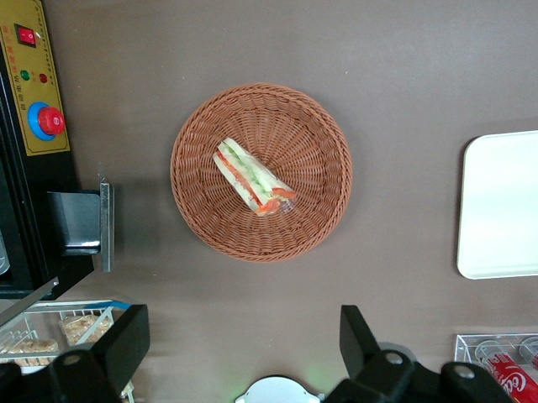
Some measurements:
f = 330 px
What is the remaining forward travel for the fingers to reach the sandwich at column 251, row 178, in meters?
0.327 meters.
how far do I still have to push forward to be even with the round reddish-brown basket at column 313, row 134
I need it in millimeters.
About 399 millimeters.
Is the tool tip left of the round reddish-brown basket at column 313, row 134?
yep
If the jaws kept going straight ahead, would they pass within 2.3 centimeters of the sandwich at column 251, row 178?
nope
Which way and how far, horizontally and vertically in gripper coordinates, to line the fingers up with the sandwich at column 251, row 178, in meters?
Left 0.015 meters, then up 0.039 meters.
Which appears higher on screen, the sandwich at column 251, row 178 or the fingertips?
The sandwich at column 251, row 178.
